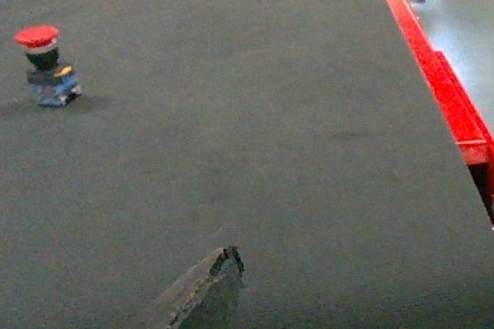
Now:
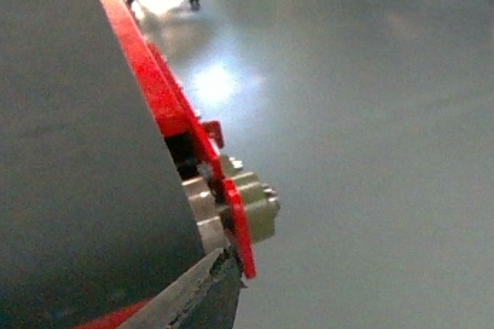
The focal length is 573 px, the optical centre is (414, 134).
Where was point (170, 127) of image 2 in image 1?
[471, 155]
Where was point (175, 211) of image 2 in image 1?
[487, 260]
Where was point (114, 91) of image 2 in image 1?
[411, 102]
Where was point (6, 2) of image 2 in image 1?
out of view
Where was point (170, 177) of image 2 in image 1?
[479, 217]
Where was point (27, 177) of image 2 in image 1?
[340, 186]
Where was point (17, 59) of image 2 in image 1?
[317, 50]
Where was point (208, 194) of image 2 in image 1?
out of view
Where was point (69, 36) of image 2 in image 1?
[360, 32]
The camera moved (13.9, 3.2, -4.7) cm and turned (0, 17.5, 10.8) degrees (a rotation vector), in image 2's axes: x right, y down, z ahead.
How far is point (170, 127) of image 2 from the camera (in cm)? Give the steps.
Same point in image 1: (471, 155)
Lens distortion: small
With the camera's turn undone = (471, 155) rotated by (0, -17.5, -10.8) degrees = (298, 161)
Disparity in x = 298 - 170 = 128 px
Pixels from centre = 298 - 414 = -116 px
Depth = (focal length * move right - pixels from centre * move ahead) / disparity = (573 * 13.9 - (-116) * (-4.7)) / 128 = (7964.7 - 545.2) / 128 = 7419.5 / 128 = 58.0 cm
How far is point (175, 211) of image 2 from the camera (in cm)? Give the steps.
Same point in image 1: (487, 260)
Lens distortion: small
With the camera's turn undone = (487, 260) rotated by (0, -17.5, -10.8) degrees = (334, 261)
Disparity in x = 334 - 175 = 159 px
Pixels from centre = 334 - 414 = -80 px
Depth = (focal length * move right - pixels from centre * move ahead) / disparity = (573 * 13.9 - (-80) * (-4.7)) / 159 = (7964.7 - 376) / 159 = 7588.7 / 159 = 47.7 cm
